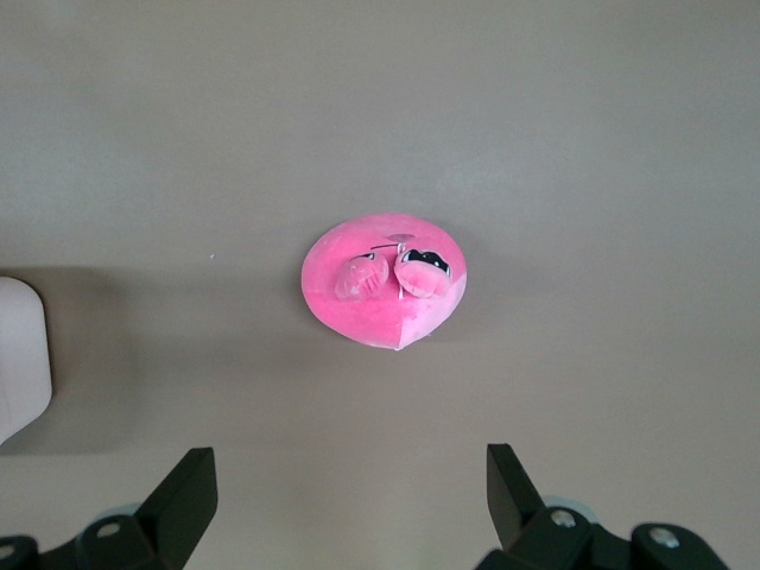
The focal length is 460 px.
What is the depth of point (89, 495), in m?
0.650
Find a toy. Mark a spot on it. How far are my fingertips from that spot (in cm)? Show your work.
Where the fingertips would meet: at (352, 454), depth ≈ 16.4 cm
Toy: at (384, 278), depth ≈ 44.1 cm
Forward = object depth − fingertip depth = 44.1 − 16.4 = 27.7 cm
Right of the fingertips ≈ 1.2 cm
Down from the fingertips ≈ -6.8 cm
Straight-line distance = √(forward² + right² + down²) = √(27.7² + 1.2² + (-6.8)²) = 28.5 cm
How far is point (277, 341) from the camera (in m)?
0.623
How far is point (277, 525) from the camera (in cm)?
66.2
